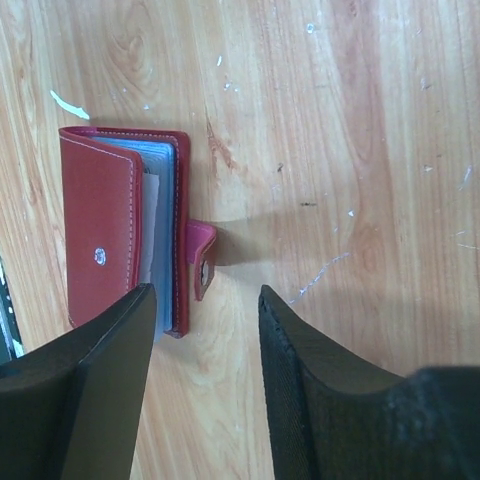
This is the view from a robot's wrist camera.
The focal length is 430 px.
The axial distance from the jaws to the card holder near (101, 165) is 62 millimetres.
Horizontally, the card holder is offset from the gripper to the left.
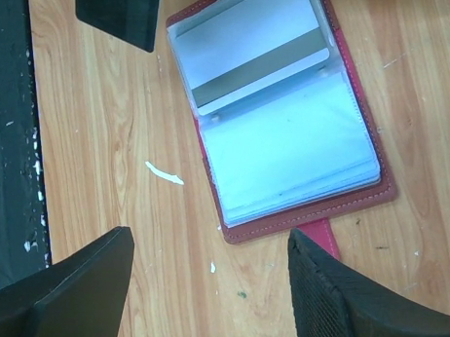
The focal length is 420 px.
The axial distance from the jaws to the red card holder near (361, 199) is 61 millimetres.
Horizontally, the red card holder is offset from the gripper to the right.
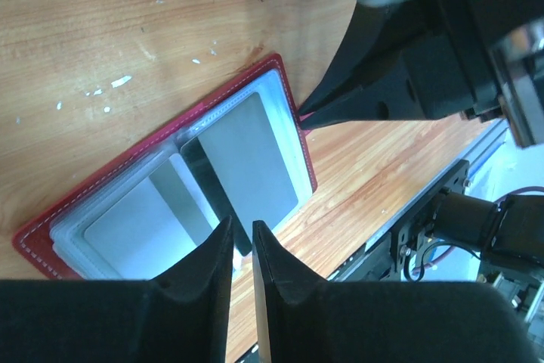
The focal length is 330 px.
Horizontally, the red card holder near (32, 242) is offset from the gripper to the left.
